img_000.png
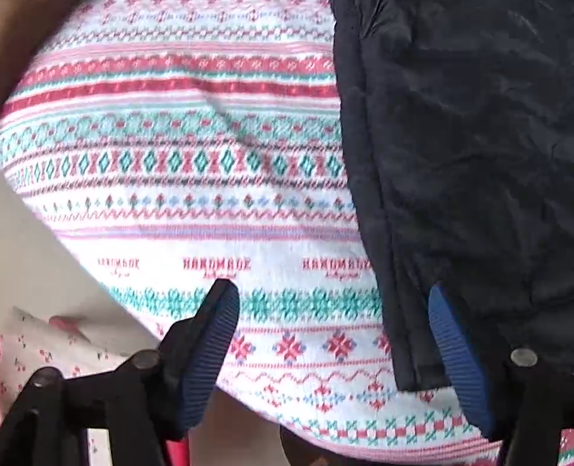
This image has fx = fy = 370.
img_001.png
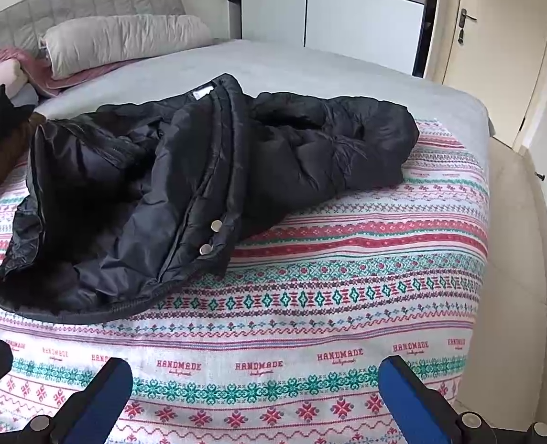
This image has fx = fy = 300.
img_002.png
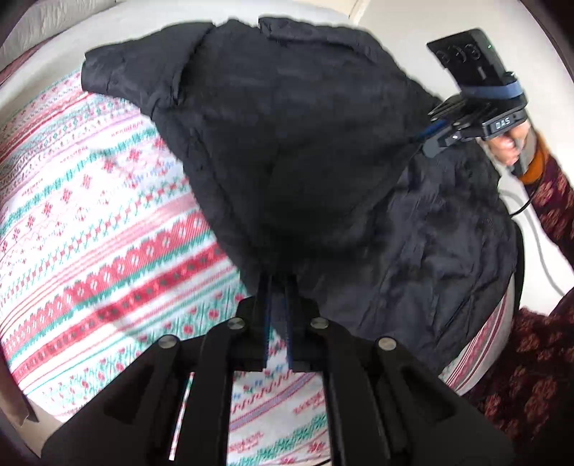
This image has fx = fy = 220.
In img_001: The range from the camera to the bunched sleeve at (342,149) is 37.2 centimeters.
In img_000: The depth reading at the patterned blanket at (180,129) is 25.4 centimeters.
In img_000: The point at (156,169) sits 24.3 centimeters from the camera.
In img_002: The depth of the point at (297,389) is 14.1 centimeters.
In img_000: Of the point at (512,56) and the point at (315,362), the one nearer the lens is the point at (315,362).
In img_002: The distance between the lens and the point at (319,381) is 14.7 centimeters.
